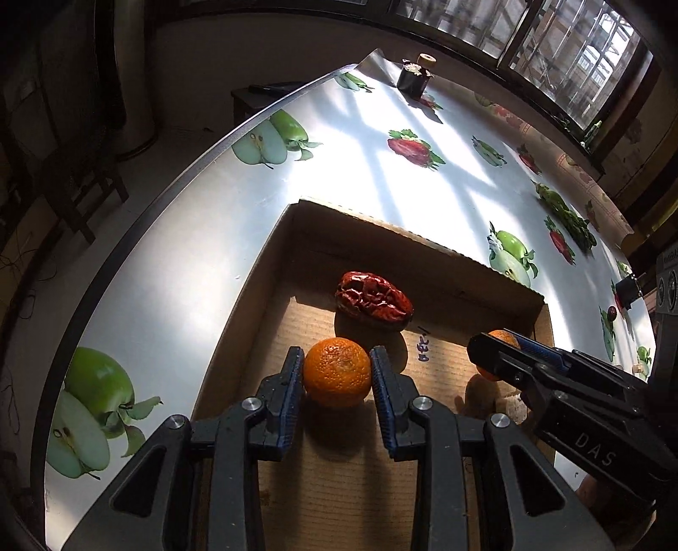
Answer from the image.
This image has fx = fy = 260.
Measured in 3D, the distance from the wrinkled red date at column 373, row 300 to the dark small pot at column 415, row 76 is 481mm.
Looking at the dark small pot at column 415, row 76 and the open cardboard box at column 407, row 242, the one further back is the dark small pot.
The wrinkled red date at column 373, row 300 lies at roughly 138mm from the camera.
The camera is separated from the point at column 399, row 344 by 153mm.
